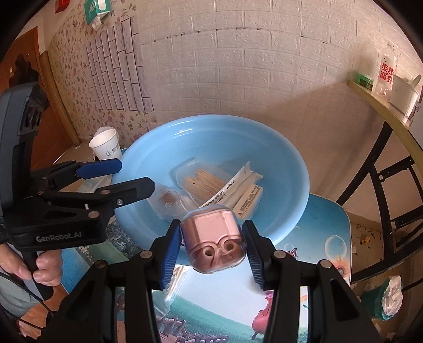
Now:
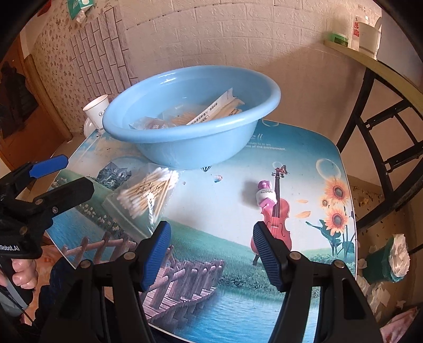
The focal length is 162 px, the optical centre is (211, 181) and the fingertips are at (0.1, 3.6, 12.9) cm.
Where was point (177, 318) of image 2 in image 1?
out of view
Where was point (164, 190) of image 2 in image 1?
[179, 272]
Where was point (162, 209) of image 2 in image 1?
[176, 288]
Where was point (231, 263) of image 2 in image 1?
[234, 338]
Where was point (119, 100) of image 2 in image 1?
[133, 149]
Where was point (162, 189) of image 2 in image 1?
[177, 272]
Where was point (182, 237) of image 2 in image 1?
[194, 315]
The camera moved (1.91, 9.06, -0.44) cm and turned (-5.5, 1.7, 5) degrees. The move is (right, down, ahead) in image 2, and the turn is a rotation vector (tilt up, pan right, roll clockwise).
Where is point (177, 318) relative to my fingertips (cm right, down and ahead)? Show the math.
Match in image 1: out of view, so can't triangulate
Estimated depth ≈ 11.3 cm
Right of the camera ≈ -3.3 cm
Down from the camera ≈ 13.5 cm
Offset = (right, down, depth) - fingertips = (-3.3, 13.5, 11.3) - (0.1, 3.6, 12.9) = (-3.4, 9.9, -1.6) cm
If I closed now, would that point be between the fingertips? no
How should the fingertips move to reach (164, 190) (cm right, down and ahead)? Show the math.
Match in image 1: (179, 272)
Lens distortion: too large to triangulate
Estimated depth ≈ 18.6 cm
Right of the camera ≈ -5.6 cm
Down from the camera ≈ 1.1 cm
Offset = (right, down, depth) - fingertips = (-5.6, 1.1, 18.6) - (0.1, 3.6, 12.9) = (-5.7, -2.5, 5.7) cm
If I closed now, would that point be between the fingertips? no
